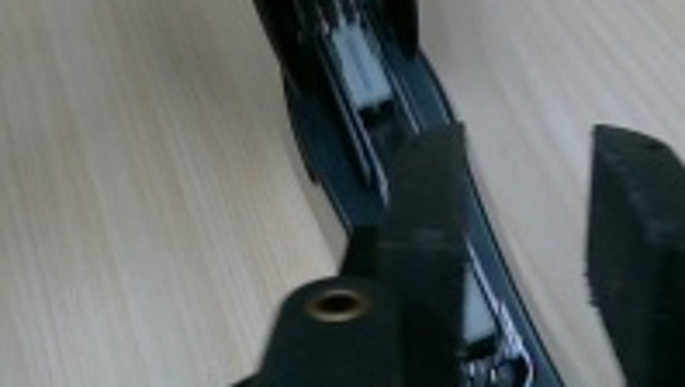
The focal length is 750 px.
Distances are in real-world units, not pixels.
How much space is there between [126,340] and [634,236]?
205 mm

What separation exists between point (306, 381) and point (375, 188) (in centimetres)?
17.3

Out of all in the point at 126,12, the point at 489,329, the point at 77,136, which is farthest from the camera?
the point at 126,12

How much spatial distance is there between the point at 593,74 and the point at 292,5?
113 mm

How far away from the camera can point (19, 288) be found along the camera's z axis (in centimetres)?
26.5

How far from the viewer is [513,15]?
0.282 metres

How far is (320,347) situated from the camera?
6.7 cm

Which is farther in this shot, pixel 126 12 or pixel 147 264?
pixel 126 12

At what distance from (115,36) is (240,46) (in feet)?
0.163

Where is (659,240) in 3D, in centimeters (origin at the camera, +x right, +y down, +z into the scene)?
(3.1, 0.5, 6.9)

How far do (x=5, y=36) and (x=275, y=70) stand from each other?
0.359 feet

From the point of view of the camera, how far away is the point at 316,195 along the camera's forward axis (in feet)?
0.861

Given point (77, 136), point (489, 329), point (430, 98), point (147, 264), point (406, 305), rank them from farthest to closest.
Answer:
point (77, 136) > point (147, 264) > point (430, 98) > point (489, 329) > point (406, 305)

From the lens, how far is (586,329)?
0.228m

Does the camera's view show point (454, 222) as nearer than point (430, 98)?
Yes

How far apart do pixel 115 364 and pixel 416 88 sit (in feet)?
0.415

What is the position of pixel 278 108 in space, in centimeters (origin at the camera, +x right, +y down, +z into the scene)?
(-2.2, -3.1, 27.9)

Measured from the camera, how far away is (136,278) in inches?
10.24

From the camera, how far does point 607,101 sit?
0.852 feet

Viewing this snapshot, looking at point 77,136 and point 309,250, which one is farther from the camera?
point 77,136

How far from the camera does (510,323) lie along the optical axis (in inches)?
8.62

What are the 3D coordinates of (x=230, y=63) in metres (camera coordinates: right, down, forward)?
(-0.041, -0.049, 0.291)

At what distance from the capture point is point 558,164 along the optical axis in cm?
25.3
